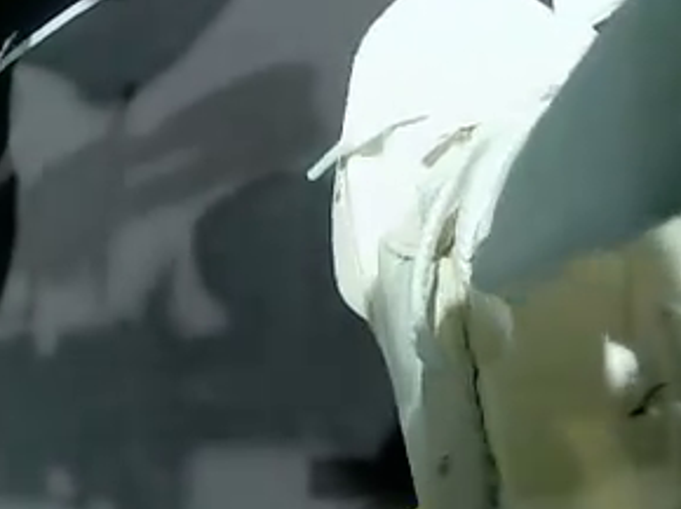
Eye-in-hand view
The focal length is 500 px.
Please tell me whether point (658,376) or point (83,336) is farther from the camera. point (83,336)
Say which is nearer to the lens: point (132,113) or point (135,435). point (135,435)
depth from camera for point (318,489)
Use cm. about 17.7 centimetres
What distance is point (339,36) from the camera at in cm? about 24.1 centimetres
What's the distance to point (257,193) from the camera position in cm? about 22.5 centimetres
